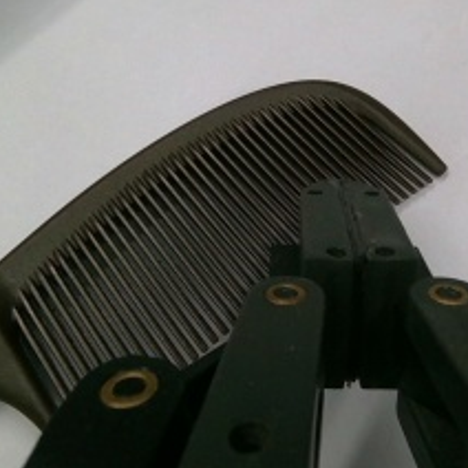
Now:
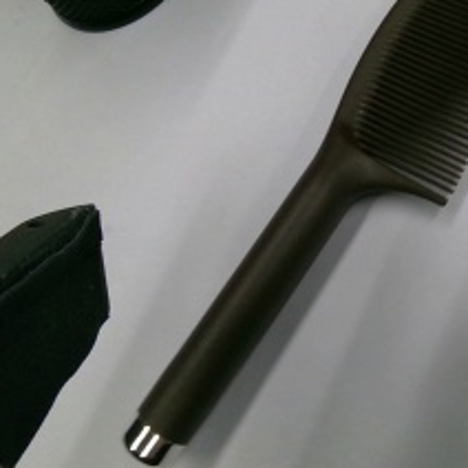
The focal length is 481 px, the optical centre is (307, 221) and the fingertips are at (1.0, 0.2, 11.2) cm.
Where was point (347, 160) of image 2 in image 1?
out of view
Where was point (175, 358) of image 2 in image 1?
out of view
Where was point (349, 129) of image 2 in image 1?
[4, 298]
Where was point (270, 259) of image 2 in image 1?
out of view
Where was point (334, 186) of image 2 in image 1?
out of view
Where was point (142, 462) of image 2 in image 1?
out of view
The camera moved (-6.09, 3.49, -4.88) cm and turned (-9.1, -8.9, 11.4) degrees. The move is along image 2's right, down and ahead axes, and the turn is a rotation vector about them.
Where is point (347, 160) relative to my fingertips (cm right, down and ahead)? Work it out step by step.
Same point in image 1: out of view, so can't triangulate
Depth ≈ 15.8 cm
Right of the camera = (x - centre x) · depth / focal length = (347 - 307) · 15.8 / 481 = 1.3 cm
Down from the camera = (y - centre y) · depth / focal length = (160 - 221) · 15.8 / 481 = -2.0 cm
Offset = (right, down, depth) - fingertips = (1.3, -2.0, 15.8) - (1.0, 0.2, 11.2) = (0.3, -2.2, 4.6) cm
If I closed now, would that point be between the fingertips? no
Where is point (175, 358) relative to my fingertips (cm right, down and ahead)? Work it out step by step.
Same point in image 1: out of view, so can't triangulate
Depth ≈ 15.0 cm
Right of the camera = (x - centre x) · depth / focal length = (175 - 307) · 15.0 / 481 = -4.1 cm
Down from the camera = (y - centre y) · depth / focal length = (358 - 221) · 15.0 / 481 = 4.3 cm
Offset = (right, down, depth) - fingertips = (-4.1, 4.3, 15.0) - (1.0, 0.2, 11.2) = (-5.1, 4.1, 3.8) cm
If I closed now, would that point be between the fingertips? no
